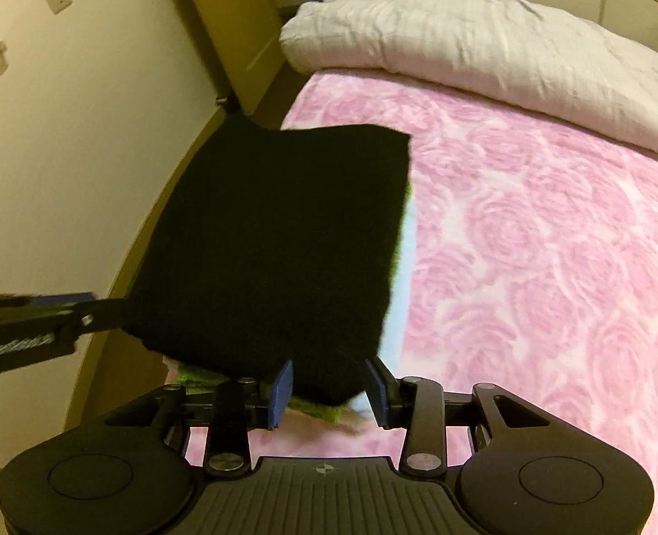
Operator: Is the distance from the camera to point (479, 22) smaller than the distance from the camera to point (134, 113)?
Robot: yes
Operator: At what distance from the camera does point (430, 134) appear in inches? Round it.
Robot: From where the picture was taken, point (430, 134) is about 21 inches away.
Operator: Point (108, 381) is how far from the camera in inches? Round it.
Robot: The distance from the camera to point (108, 381) is 39 inches.
